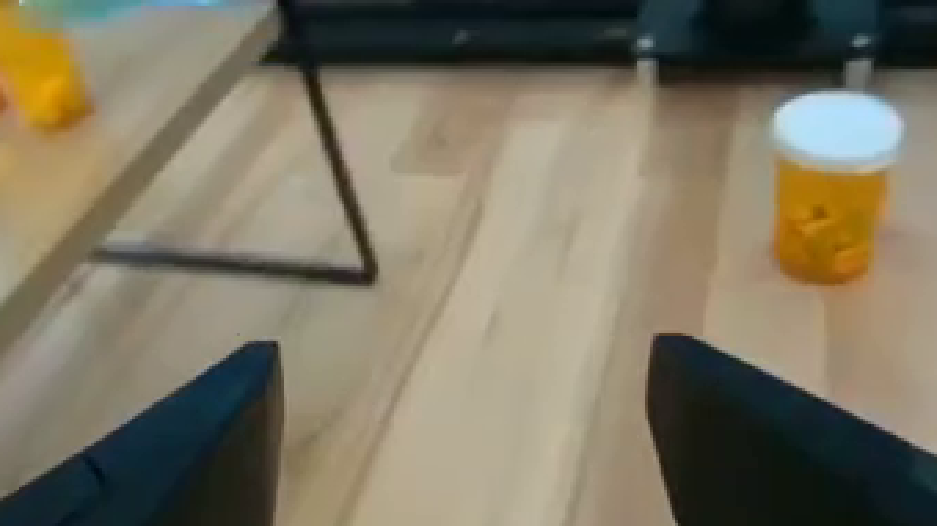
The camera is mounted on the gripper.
If you faced the camera, which of your ears, right or left, would be farther from the bottle near x=26, y=48?
=> left
From the camera's view, is the claim 'the white cap near x=833, y=128 is not right of the bottle near x=26, y=48' mistaken?
=> yes
